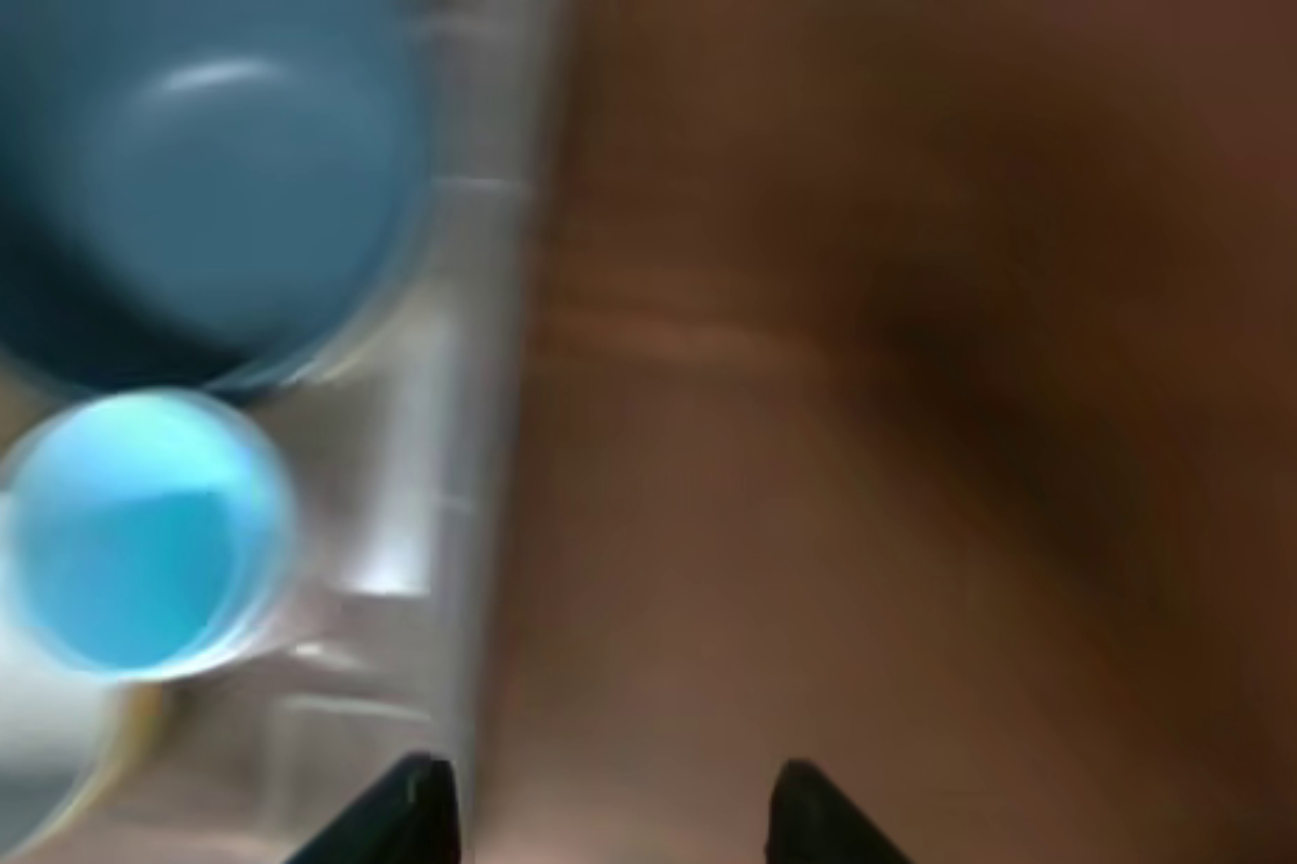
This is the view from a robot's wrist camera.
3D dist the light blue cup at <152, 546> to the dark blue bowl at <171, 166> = 16.5 cm
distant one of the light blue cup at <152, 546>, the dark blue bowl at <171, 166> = the dark blue bowl
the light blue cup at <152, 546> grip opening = 8.0 cm
